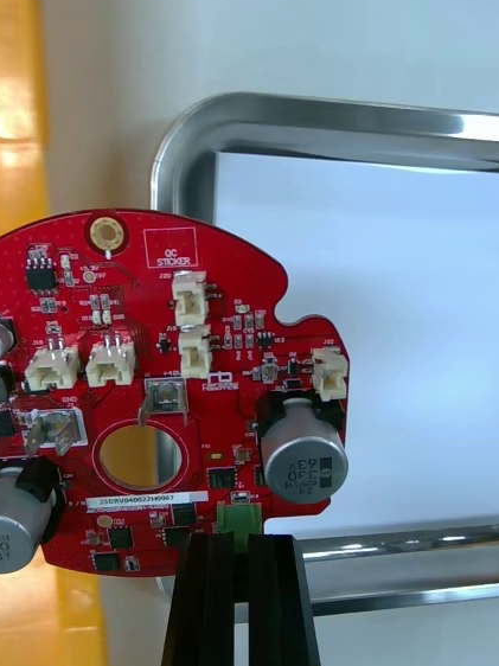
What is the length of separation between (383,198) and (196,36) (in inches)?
4.53

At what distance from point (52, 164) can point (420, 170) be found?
0.18 metres

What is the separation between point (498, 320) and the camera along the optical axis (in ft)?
0.85

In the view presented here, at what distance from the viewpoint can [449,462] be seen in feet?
0.91

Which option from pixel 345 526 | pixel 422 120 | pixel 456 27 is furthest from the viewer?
pixel 345 526

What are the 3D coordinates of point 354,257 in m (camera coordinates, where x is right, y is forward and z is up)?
(0.054, 0.238, 0.038)

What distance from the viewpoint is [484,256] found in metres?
0.25

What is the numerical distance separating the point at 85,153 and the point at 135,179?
25mm

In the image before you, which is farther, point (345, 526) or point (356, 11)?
point (345, 526)

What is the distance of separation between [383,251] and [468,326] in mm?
67

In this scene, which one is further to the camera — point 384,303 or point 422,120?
point 384,303

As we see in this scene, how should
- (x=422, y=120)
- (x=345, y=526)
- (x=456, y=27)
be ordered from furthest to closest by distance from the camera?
(x=345, y=526) > (x=456, y=27) > (x=422, y=120)

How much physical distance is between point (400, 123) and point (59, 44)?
151 millimetres

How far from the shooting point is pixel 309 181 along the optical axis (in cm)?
22.5

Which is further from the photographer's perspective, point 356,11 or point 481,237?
point 481,237

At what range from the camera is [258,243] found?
0.23 meters

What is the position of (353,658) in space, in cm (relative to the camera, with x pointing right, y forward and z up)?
(6.9, 30.7, -21.6)

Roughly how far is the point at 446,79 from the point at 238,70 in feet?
0.34

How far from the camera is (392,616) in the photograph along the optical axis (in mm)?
303

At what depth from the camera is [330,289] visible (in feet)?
0.79

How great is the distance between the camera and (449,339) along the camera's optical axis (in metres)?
0.26

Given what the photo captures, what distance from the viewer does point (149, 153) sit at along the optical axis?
21.4 cm

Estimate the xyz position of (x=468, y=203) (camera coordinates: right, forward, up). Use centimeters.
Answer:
(11.3, 24.0, 6.7)
